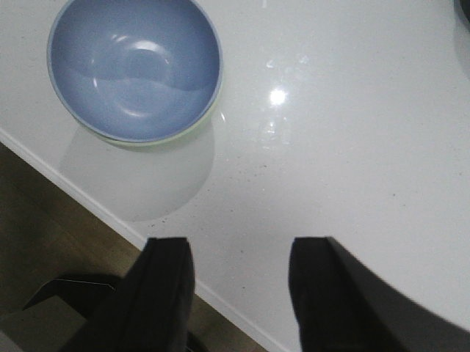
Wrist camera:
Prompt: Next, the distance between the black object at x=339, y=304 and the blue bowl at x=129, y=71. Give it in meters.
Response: Around 0.32 metres

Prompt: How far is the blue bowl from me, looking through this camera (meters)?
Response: Around 0.35 metres

